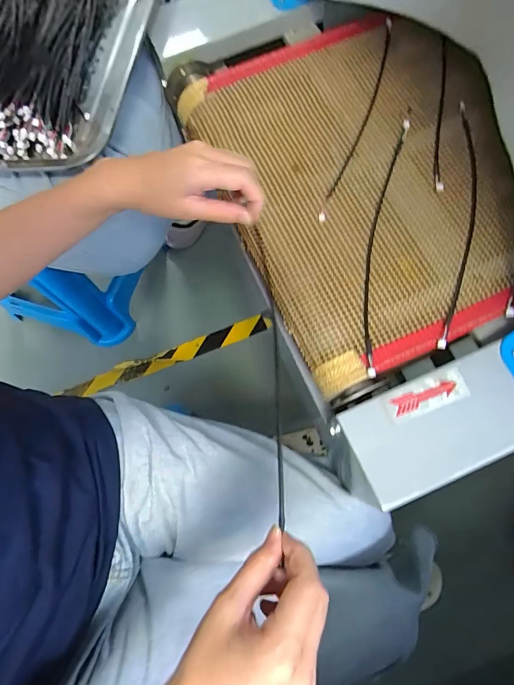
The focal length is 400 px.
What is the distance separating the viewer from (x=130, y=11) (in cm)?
49.4

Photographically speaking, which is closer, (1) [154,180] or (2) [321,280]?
(1) [154,180]

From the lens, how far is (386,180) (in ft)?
1.361

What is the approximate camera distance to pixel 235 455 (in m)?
0.443

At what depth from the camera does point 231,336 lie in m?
1.008

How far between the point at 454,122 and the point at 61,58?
45.7 centimetres

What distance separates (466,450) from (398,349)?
99 millimetres

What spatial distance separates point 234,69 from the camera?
0.466m

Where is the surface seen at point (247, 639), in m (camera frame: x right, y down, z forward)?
(-0.005, 0.155, 0.209)

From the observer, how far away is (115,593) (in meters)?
0.371

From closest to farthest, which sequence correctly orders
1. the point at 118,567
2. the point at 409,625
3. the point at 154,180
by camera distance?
the point at 154,180 < the point at 118,567 < the point at 409,625

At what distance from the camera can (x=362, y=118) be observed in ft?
1.415

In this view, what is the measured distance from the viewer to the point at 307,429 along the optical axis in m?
0.921

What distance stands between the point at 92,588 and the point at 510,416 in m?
0.386

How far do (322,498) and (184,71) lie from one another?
20.55 inches

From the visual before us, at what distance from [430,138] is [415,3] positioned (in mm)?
244

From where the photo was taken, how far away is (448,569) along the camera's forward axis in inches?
34.48

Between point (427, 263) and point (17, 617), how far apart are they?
0.439 m

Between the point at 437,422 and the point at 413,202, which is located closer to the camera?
the point at 437,422

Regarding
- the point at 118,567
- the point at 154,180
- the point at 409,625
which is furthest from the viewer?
the point at 409,625

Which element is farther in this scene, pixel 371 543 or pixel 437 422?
pixel 371 543

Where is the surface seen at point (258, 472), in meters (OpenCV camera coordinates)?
(0.001, 0.144, 0.442)

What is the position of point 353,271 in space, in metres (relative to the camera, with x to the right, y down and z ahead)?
(0.094, -0.069, 0.389)
